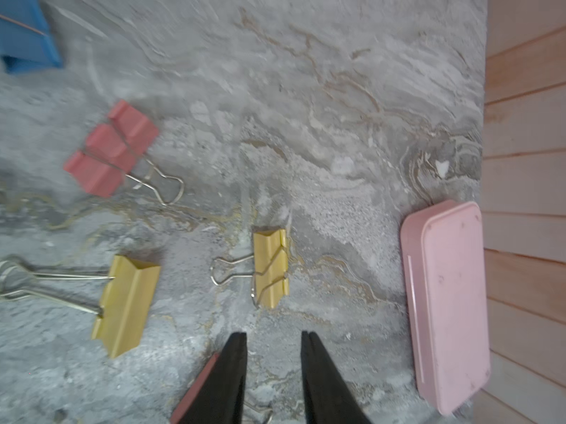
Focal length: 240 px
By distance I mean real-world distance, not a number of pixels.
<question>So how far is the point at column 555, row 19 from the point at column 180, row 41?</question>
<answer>About 39.0 centimeters</answer>
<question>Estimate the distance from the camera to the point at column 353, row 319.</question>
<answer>About 23.6 centimeters</answer>
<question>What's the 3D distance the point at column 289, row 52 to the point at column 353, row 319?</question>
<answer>About 23.1 centimeters</answer>
